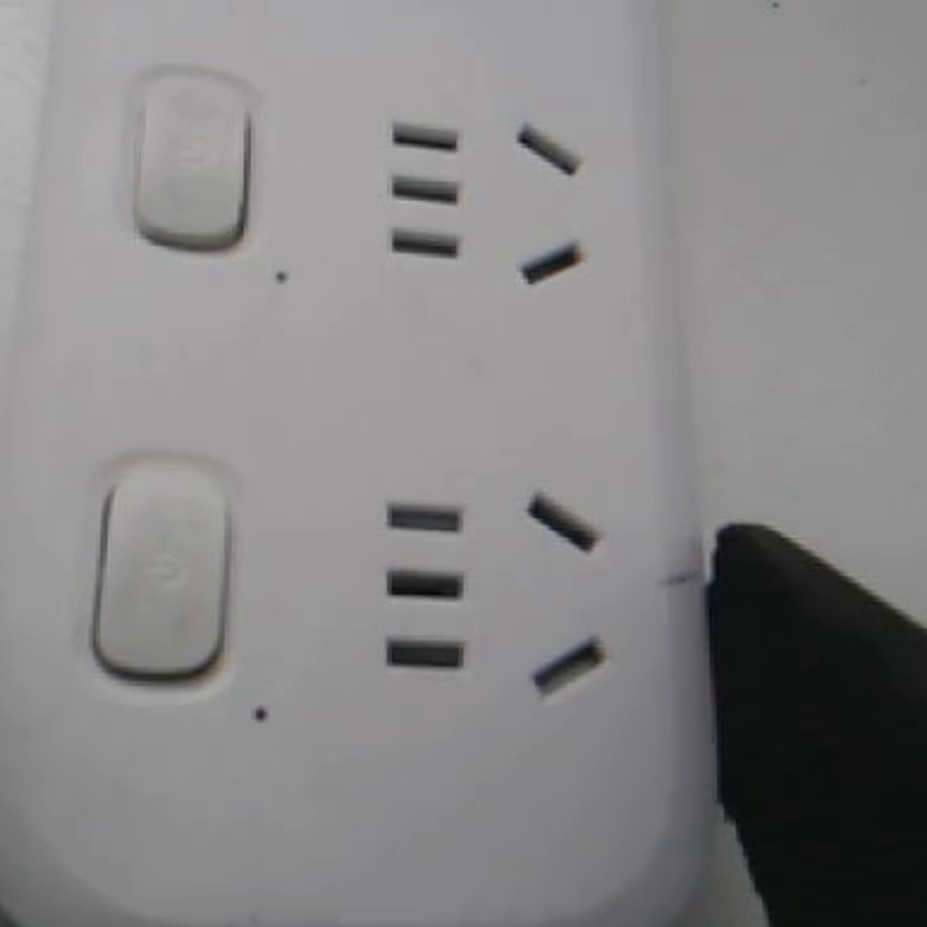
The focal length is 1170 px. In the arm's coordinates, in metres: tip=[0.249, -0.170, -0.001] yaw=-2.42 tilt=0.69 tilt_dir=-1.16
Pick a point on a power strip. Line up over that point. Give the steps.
Power strip: at (342, 378)
Where the gripper would land: (353, 659)
Error right in the image: about -0.003 m
Error up in the image: about 0.027 m
Image right, in the arm's axes = (cos(yaw), sin(yaw)) = (cos(-2.42), sin(-2.42)) = (-0.751, -0.661)
Image up, in the arm's axes = (-sin(yaw), cos(yaw)) = (0.661, -0.751)
Move = error right * image right + error up * image up = -0.003 * (-0.751, -0.661) + 0.027 * (0.661, -0.751) = (0.020, -0.018) m
Target = tip + move = (0.249, -0.170) + (0.020, -0.018) = (0.269, -0.188) m
Distance to move = sqrt(0.020^2 + (-0.018)^2) = 0.027 m
Lined up to begin with (within 0.02 m)? 0.027 >= 0.02, so no
